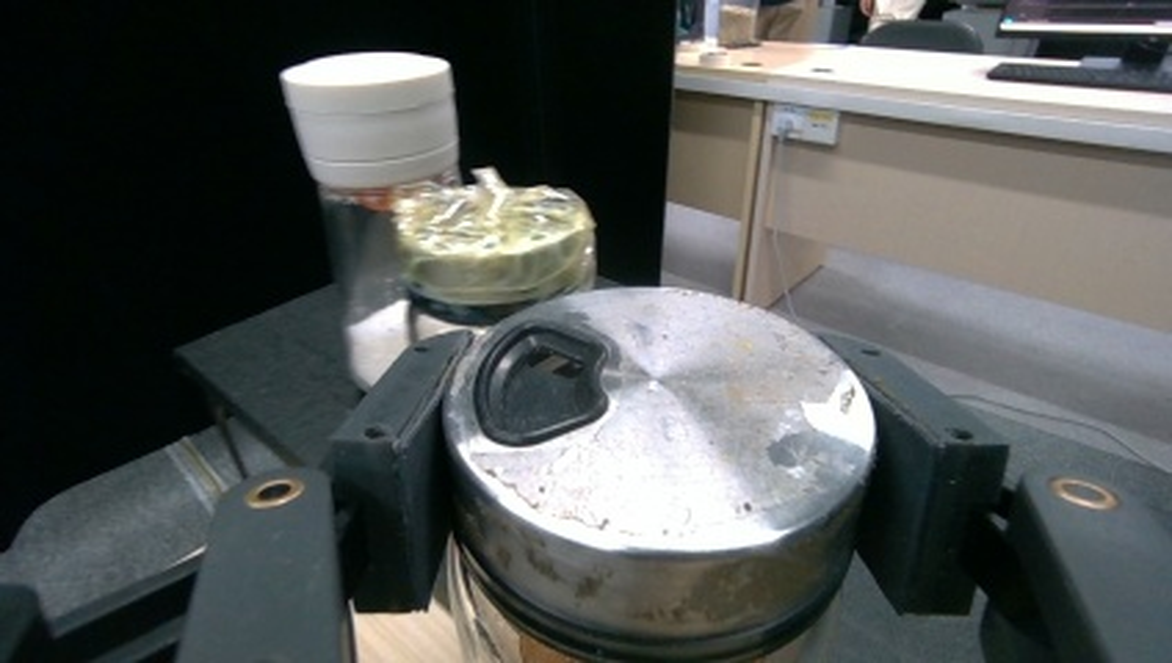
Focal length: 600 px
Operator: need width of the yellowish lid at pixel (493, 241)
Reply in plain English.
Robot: To grasp the yellowish lid at pixel (493, 241), the gripper must open about 32 mm.
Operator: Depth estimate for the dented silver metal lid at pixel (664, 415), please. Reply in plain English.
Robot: The camera's distance to the dented silver metal lid at pixel (664, 415) comes out to 77 mm.
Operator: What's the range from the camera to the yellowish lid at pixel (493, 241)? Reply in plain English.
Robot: The distance between the lens and the yellowish lid at pixel (493, 241) is 153 mm.
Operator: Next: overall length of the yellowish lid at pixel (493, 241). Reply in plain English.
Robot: The longest measurement of the yellowish lid at pixel (493, 241) is around 52 mm.
